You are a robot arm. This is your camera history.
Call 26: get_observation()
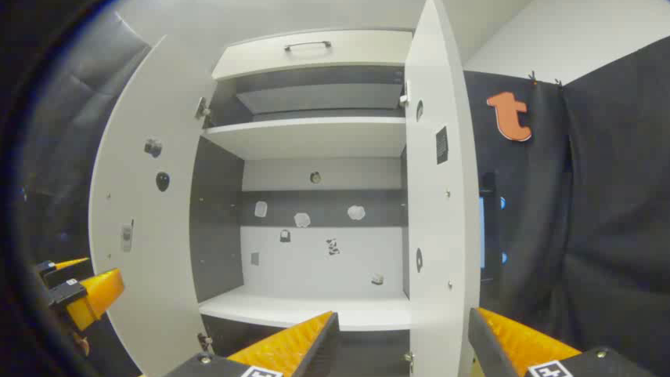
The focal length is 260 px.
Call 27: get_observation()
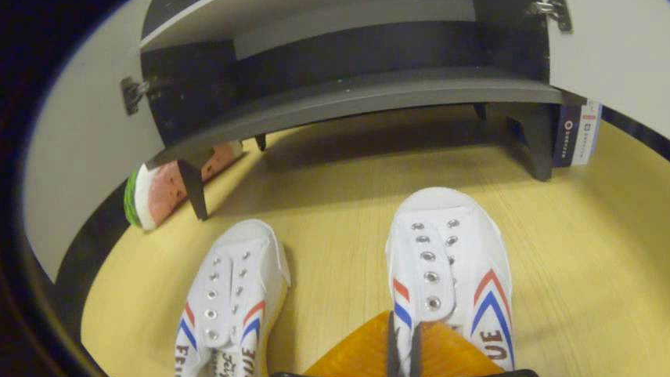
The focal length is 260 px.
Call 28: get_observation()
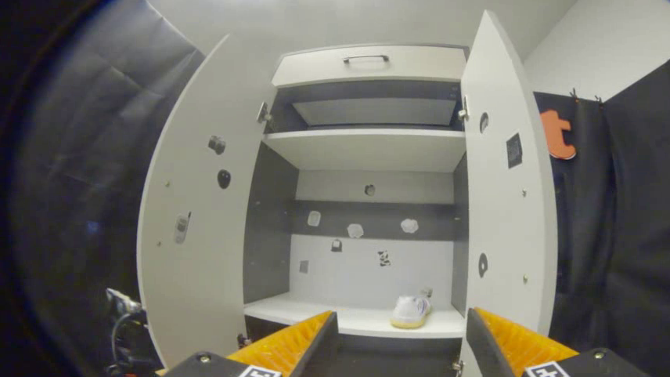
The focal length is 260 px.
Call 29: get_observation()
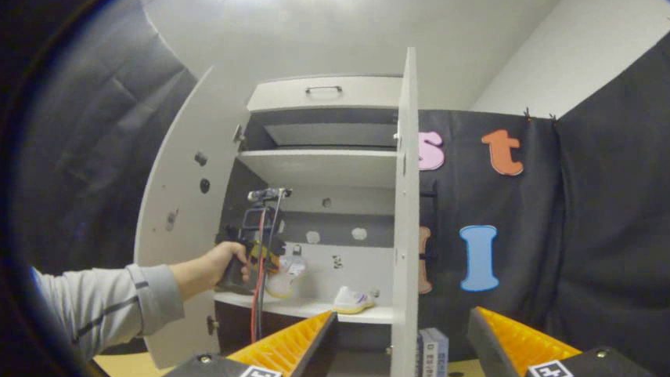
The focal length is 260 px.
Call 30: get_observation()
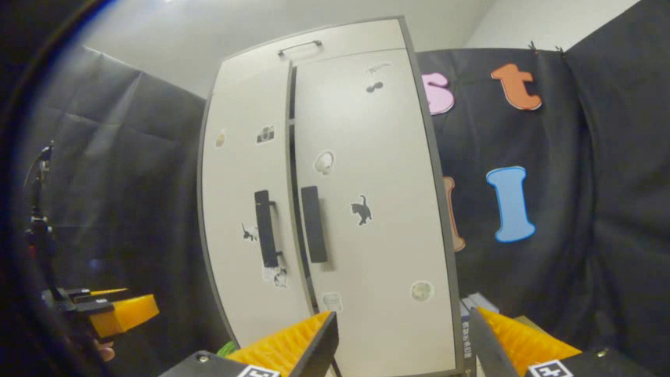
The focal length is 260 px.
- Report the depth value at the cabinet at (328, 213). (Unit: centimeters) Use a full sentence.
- Relative to the camera, the cabinet at (328, 213) sits at a depth of 48.1 cm.
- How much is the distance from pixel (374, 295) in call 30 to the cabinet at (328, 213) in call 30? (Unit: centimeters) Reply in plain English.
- Straight-line distance, pixel (374, 295) in call 30 to the cabinet at (328, 213) in call 30: 20.2 cm.
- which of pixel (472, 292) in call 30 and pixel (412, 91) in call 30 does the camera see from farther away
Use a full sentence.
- Between pixel (472, 292) in call 30 and pixel (412, 91) in call 30, the one lying at greater depth is pixel (472, 292) in call 30.
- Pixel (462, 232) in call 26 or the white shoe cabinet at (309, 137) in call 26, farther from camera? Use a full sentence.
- For pixel (462, 232) in call 26 versus the white shoe cabinet at (309, 137) in call 26, the deeper object is the white shoe cabinet at (309, 137) in call 26.
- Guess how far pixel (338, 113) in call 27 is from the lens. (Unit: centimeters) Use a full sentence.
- Pixel (338, 113) in call 27 sits 22.3 cm from the camera.
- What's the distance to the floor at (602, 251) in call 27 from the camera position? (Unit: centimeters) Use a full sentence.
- The scene depth at the floor at (602, 251) in call 27 is 12.4 cm.
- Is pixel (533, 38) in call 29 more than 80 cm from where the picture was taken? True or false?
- True.
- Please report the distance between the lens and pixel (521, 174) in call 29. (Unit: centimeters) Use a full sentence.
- The distance from the camera to pixel (521, 174) in call 29 is 96.1 cm.
